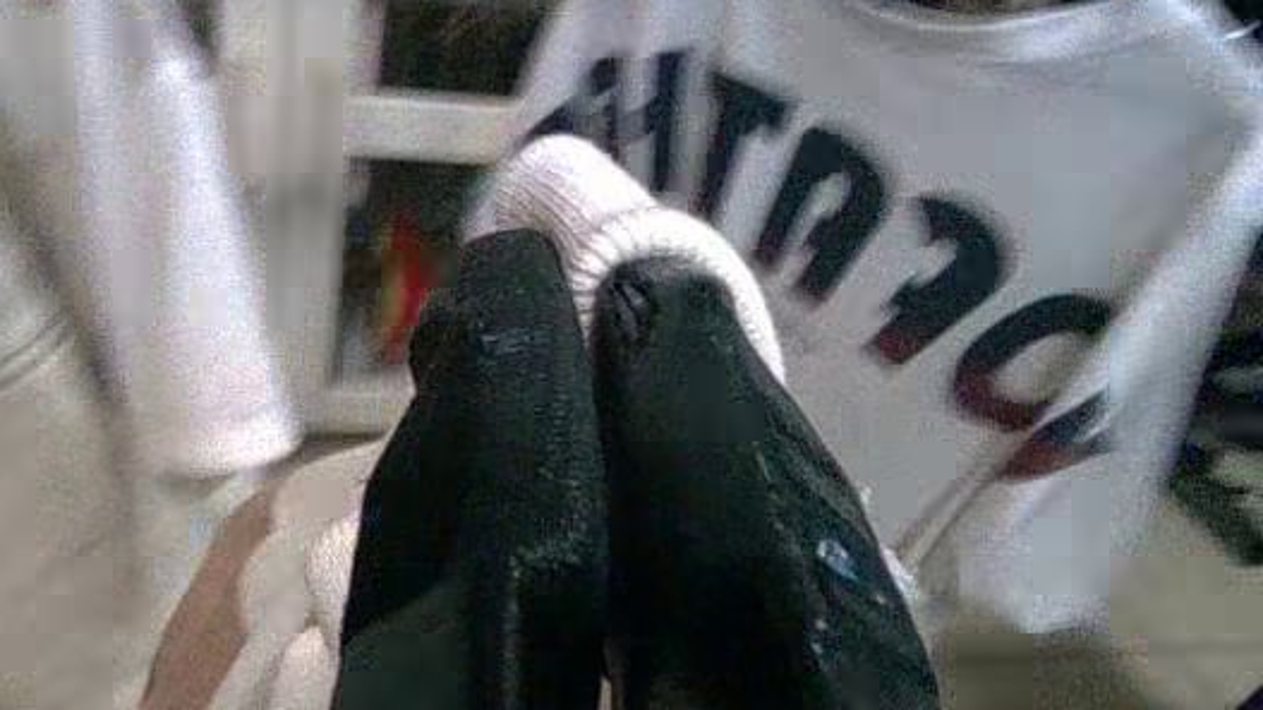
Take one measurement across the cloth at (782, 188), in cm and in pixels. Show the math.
Real size: about 35.6 cm
Opposite edges: (523, 92), (1208, 346)
Size in pixels = sqrt((1208 - 523)^2 + (346 - 92)^2) = 731 px
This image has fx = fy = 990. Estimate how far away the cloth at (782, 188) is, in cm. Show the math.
Depth = focal length * real size / size in pixels = 990 * 35.6 / 731 = 48.2 cm
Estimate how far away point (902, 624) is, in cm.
6.2
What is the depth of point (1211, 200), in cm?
39.2
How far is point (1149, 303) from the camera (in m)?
0.409
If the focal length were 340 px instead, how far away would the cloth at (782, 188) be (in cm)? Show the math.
Depth = focal length * real size / size in pixels = 340 * 35.6 / 731 = 16.6 cm
